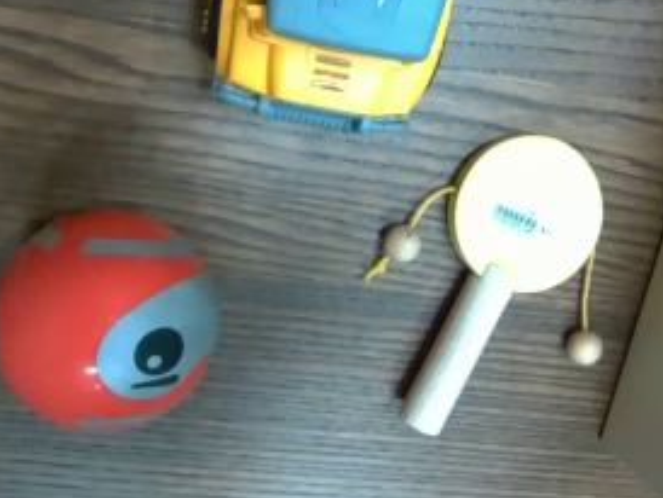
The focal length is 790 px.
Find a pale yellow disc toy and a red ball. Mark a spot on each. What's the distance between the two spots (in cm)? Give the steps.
Pale yellow disc toy: at (526, 209), depth ≈ 24.8 cm
Red ball: at (107, 305), depth ≈ 18.6 cm
Difference in the image plane ≈ 11.4 cm
Depth difference = 24.8 − 18.6 = 6.2 cm
Total distance = √(difference in the image plane² + depth difference²) = √(11.4² + 6.2²) = 13.0 cm
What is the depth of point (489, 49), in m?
0.244
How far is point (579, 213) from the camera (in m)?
0.252
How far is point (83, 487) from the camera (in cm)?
25.3
